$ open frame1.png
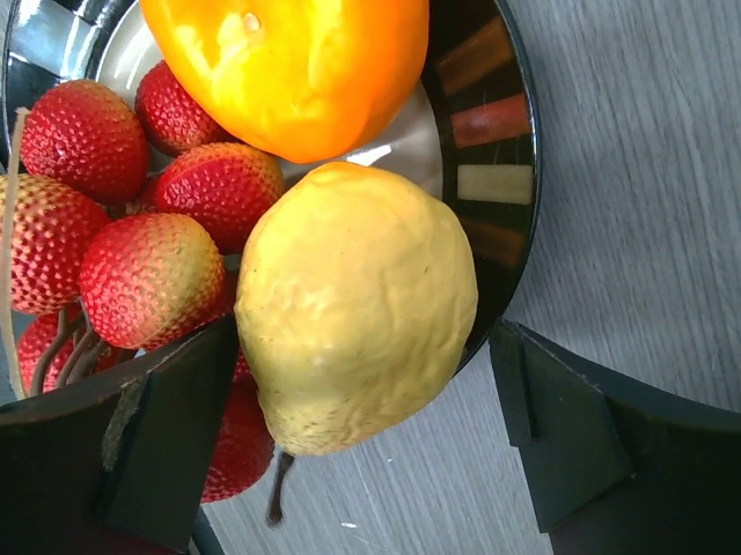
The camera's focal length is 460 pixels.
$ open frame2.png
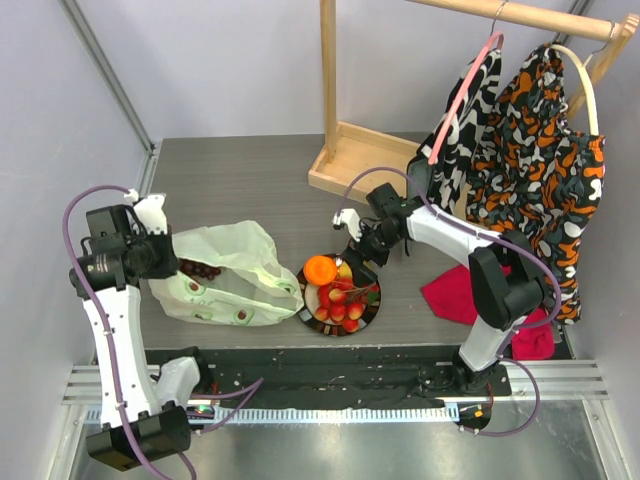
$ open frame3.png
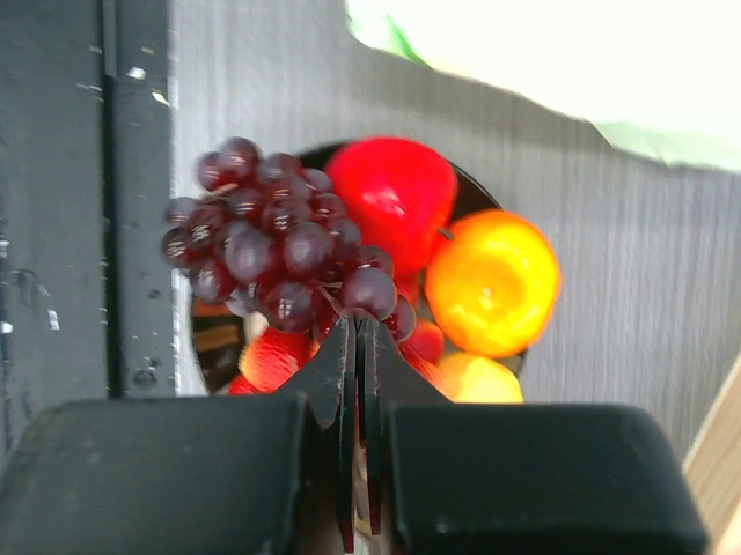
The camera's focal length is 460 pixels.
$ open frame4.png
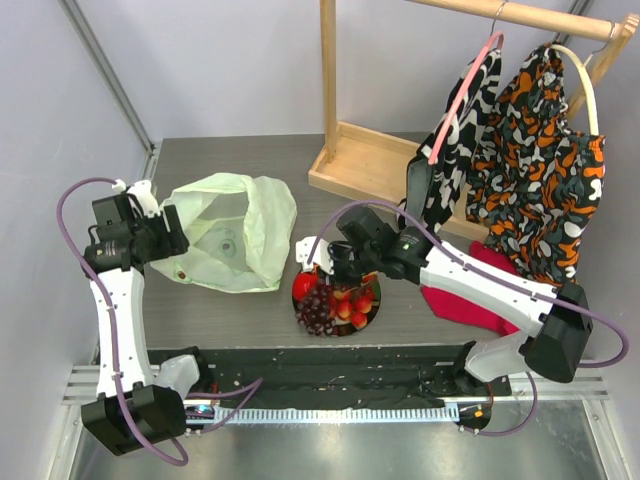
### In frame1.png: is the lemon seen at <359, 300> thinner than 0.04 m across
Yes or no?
no

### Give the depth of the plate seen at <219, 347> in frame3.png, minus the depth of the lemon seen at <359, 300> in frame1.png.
0.170 m

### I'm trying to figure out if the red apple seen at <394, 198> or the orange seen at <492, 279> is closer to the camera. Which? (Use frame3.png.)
the red apple

